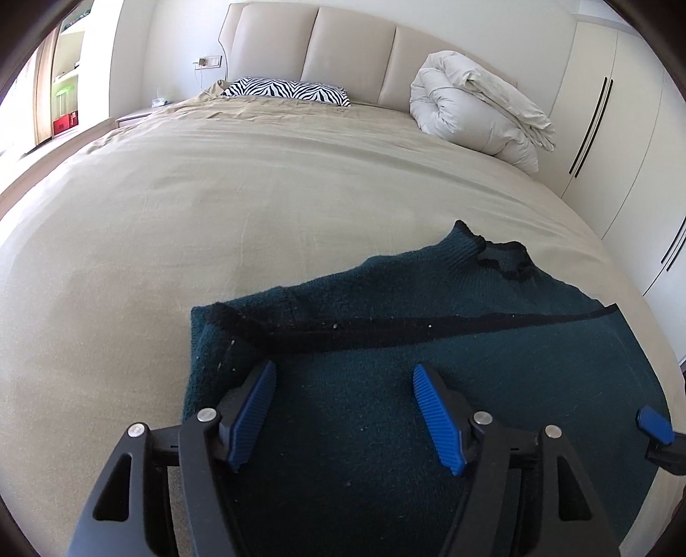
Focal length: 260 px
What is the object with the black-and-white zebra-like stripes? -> It is a pillow.
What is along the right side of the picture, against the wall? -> It is a wardrobe with pale doors.
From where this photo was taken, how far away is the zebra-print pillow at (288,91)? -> 919 mm
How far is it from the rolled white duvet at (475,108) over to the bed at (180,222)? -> 1117 mm
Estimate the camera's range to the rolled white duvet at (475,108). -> 753 mm
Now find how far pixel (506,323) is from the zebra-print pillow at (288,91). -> 1283 mm
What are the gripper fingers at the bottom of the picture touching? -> They are touching a piece of dark teal fabric.
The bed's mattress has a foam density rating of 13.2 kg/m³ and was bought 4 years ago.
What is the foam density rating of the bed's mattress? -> The mattress has a foam density rating of 13.2 kg/m³.
